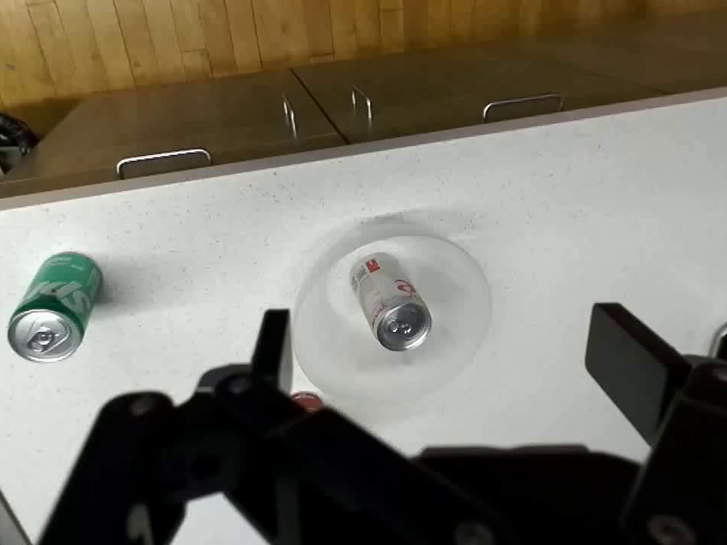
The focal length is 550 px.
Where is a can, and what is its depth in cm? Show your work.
Pixel: (49, 319)
Opposite edges: (26, 292), (87, 323)
Apparent span = sqrt((87 - 26)^2 + (323 - 292)^2) = 68 px
True span ≈ 5.7 cm
Depth = focal length * true span / apparent span = 550 * 5.7 / 68 = 46.1 cm
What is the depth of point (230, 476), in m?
0.106
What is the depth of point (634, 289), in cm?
69.0
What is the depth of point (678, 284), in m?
0.700
